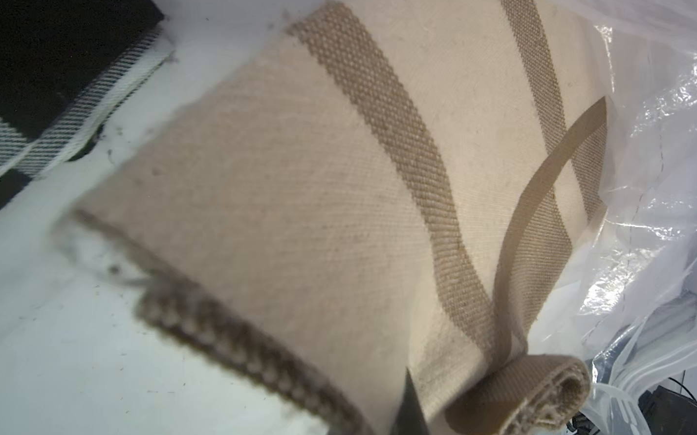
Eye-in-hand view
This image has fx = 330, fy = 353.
Determine whether point (57, 96) is located at a distance greater than 0.1m from the camera.
Answer:
Yes.
Going by depth from the camera, is point (426, 403) the nearer one relative to point (46, 383)?
Answer:
Yes.
Are the camera and point (37, 267) less than 0.3m apart?
Answer:
Yes.
Say which is nearer to the lens: point (125, 20) or point (68, 257).
Answer:
point (125, 20)
Estimate the distance from the camera to point (117, 308). In metres, please.
Answer:
0.232
